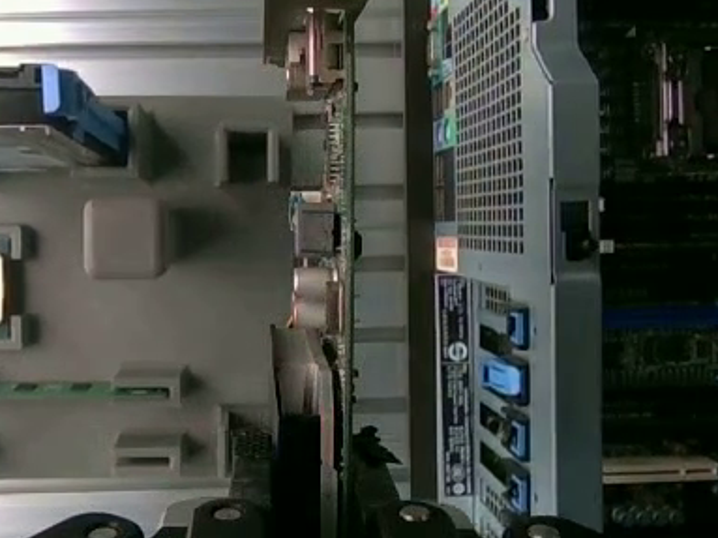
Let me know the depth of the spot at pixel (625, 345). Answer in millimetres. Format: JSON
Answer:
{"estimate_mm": 420}
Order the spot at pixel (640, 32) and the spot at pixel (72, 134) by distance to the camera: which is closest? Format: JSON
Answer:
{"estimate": "spot at pixel (72, 134)"}
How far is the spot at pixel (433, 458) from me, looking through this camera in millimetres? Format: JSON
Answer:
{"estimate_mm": 411}
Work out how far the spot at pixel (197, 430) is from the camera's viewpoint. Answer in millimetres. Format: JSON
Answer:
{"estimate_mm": 401}
